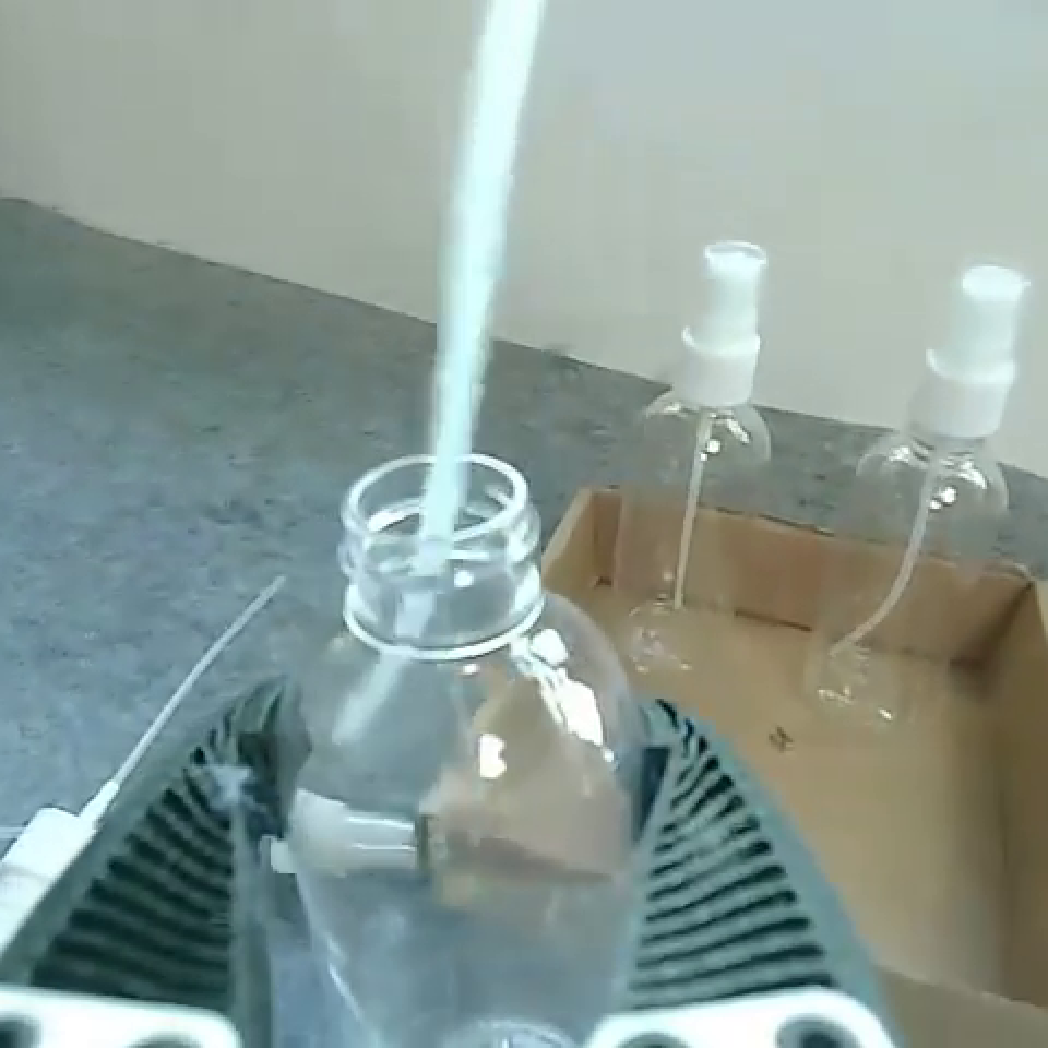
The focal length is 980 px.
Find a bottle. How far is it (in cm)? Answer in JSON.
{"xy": [463, 806], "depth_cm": 10.1}
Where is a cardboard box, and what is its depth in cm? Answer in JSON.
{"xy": [955, 828], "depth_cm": 28.0}
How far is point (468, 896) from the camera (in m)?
0.106
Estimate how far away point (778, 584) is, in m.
0.341
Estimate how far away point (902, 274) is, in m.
0.420
